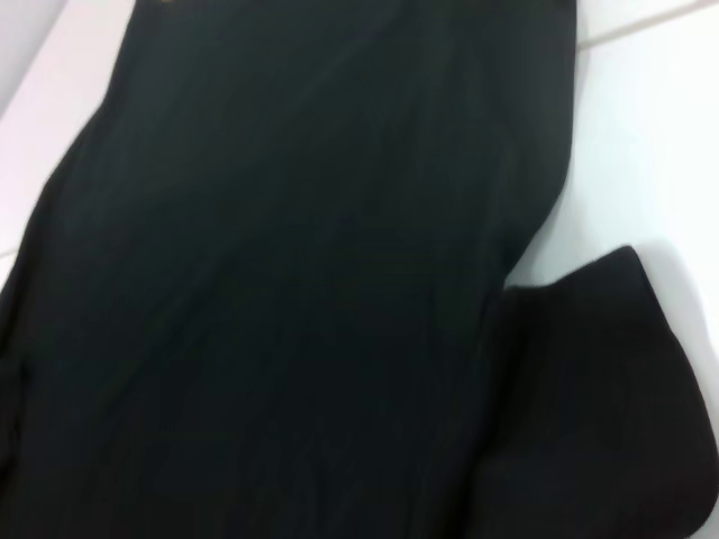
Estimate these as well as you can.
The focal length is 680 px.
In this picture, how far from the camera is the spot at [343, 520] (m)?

~0.274 metres.

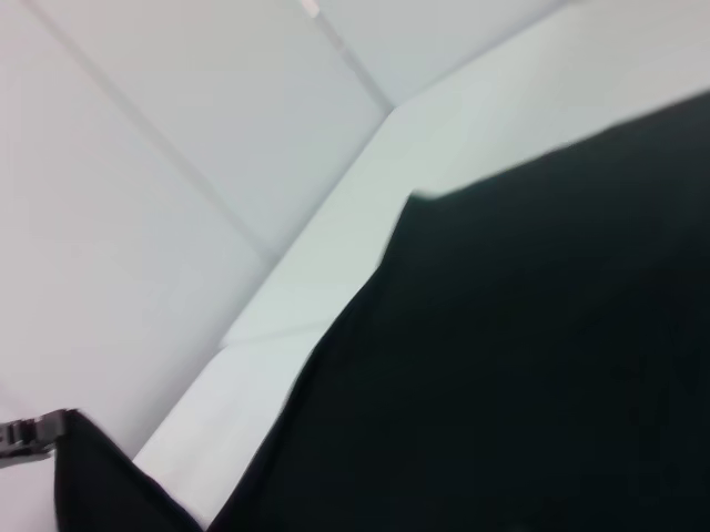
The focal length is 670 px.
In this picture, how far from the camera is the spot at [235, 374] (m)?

~0.848 metres.

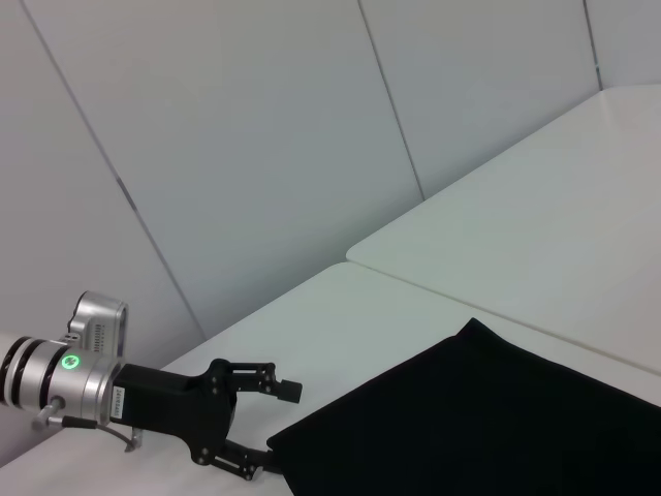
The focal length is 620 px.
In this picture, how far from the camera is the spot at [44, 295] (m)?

~0.769 metres.

